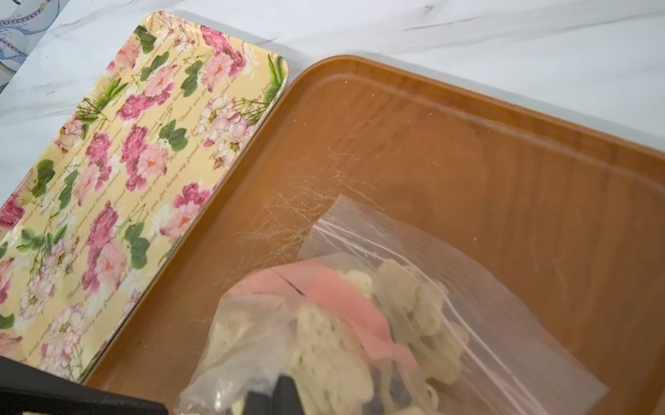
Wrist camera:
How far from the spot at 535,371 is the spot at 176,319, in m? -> approximately 0.190 m
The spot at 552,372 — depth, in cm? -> approximately 17.4 cm
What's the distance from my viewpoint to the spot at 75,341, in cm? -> approximately 26.0 cm
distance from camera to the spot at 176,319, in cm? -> approximately 23.9 cm
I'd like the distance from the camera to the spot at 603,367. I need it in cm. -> approximately 17.0 cm
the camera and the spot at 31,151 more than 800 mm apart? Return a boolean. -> false
